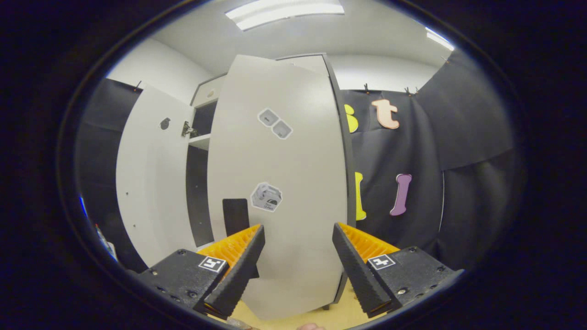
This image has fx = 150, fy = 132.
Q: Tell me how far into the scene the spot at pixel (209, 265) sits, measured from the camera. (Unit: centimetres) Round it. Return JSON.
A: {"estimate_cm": 6}
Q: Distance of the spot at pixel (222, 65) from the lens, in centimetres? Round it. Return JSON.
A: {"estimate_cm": 128}
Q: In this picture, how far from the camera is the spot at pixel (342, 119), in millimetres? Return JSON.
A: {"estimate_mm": 298}
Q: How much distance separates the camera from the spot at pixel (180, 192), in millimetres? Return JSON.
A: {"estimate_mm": 366}
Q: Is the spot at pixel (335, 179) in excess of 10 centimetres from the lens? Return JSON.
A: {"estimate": true}
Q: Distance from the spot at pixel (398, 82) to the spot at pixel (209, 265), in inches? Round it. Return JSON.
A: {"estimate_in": 60}
